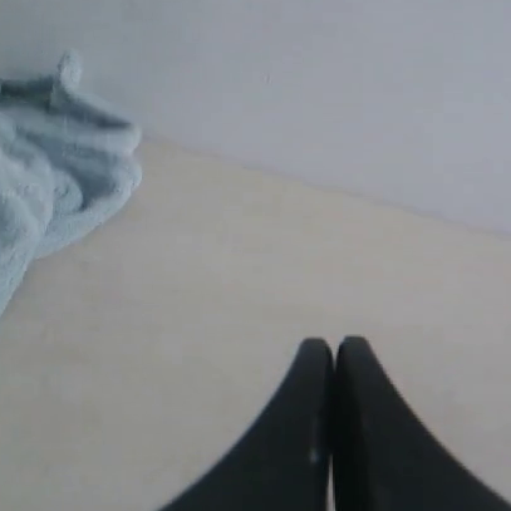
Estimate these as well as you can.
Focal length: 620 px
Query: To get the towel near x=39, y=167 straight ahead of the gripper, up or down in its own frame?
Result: The gripper should go down.
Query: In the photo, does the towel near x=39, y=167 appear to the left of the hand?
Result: Yes.
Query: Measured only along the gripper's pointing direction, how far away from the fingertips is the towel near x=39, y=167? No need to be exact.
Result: Close to 36cm.
